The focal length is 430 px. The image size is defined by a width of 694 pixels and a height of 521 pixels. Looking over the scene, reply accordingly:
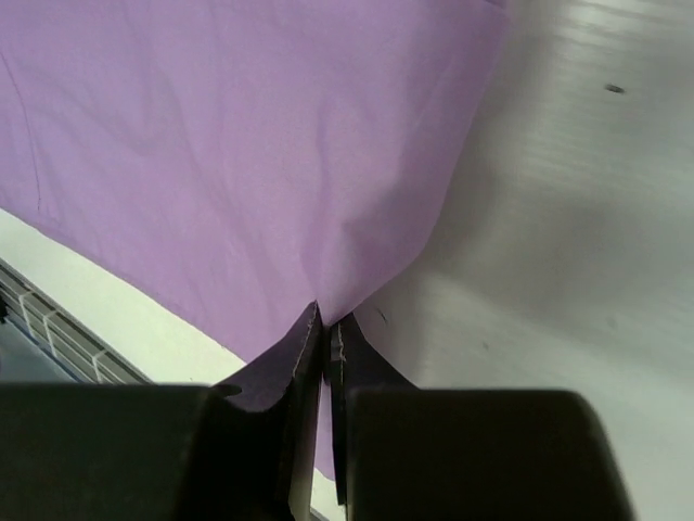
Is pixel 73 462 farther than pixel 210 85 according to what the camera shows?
No

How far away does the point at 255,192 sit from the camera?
205mm

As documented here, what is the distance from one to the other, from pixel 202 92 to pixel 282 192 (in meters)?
0.06

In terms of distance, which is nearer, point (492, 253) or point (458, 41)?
point (458, 41)

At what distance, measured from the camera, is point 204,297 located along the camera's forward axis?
0.27 metres

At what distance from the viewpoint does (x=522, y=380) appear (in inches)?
6.69

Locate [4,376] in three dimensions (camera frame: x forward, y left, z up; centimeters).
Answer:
(68.1, 55.6, -17.7)

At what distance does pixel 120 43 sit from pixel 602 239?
24.1 cm

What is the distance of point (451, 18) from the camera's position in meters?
0.13

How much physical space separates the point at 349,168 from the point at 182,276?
157 millimetres

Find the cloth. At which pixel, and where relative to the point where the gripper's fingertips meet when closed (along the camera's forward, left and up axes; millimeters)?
(217, 141), offset (57, 57, 78)

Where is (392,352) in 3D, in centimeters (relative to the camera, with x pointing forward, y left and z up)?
(20.3, -2.1, -4.1)

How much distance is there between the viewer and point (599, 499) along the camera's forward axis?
0.098ft

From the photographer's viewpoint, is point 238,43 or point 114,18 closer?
point 238,43

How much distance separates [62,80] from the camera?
26.2 cm

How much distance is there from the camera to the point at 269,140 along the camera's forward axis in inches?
7.43

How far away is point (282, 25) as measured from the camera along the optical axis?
6.33 inches

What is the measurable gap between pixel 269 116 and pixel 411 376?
13.4 centimetres
